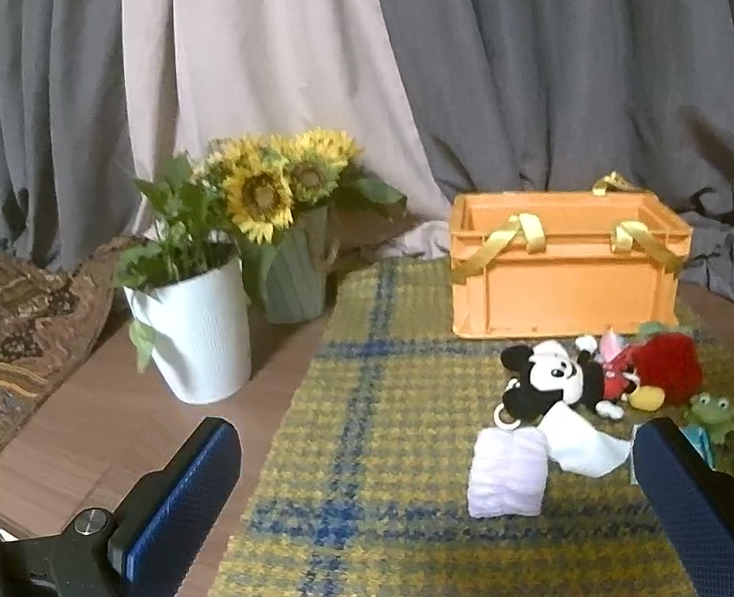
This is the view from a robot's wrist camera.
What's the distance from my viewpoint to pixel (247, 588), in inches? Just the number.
11.6
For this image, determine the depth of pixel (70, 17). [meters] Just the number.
0.652
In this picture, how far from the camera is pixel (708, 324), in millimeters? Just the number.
512
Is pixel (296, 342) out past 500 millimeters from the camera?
Yes
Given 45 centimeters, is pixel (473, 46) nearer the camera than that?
No
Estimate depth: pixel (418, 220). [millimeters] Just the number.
818
